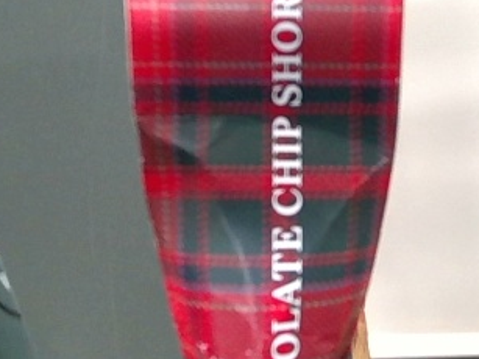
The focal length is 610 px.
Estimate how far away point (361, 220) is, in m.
0.077
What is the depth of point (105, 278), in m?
0.466
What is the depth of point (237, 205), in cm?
7.4
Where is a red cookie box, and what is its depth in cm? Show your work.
Pixel: (266, 78)
Endpoints: (139, 140), (393, 140)
Size in pixels = 393 - 139 = 254 px
Actual size ≈ 3.1 cm
Distance from the camera = focal length · actual size / size in pixels = 610 · 3.1 / 254 = 7.4 cm
